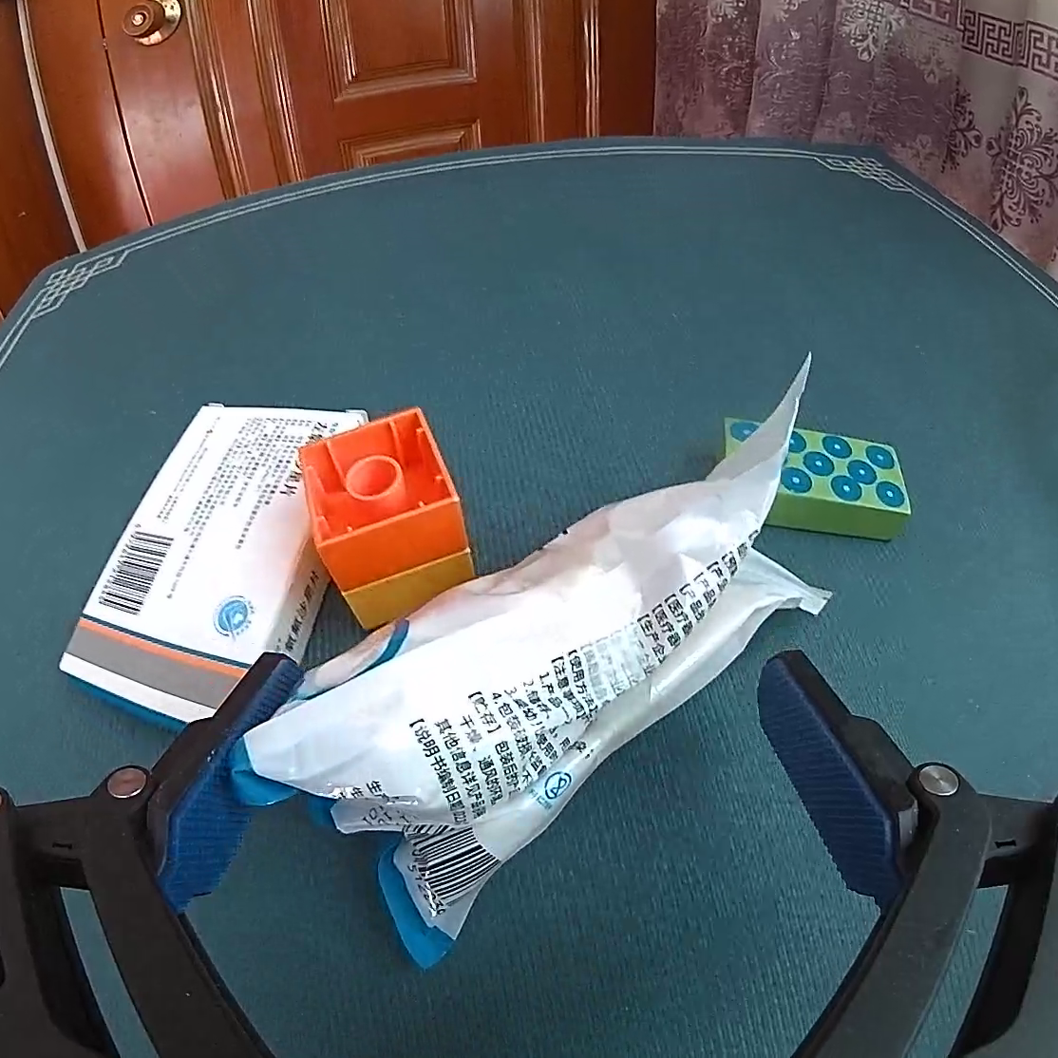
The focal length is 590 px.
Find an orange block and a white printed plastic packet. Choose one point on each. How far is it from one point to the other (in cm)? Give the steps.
Orange block: at (386, 503), depth ~ 12.3 cm
White printed plastic packet: at (533, 641), depth ~ 9.3 cm
Gap in the image plane ~ 3.8 cm
Depth gap = 12.3 - 9.3 = 3.0 cm
Distance = sqrt(gap in the image plane**2 + depth gap**2) = sqrt(3.8**2 + 3.0**2) = 4.8 cm
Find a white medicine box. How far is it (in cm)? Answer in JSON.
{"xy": [200, 556], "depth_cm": 13.6}
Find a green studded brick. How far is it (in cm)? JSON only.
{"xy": [837, 480], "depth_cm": 15.5}
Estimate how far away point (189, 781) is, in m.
0.067
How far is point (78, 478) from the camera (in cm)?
18.4
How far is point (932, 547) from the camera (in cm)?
15.6
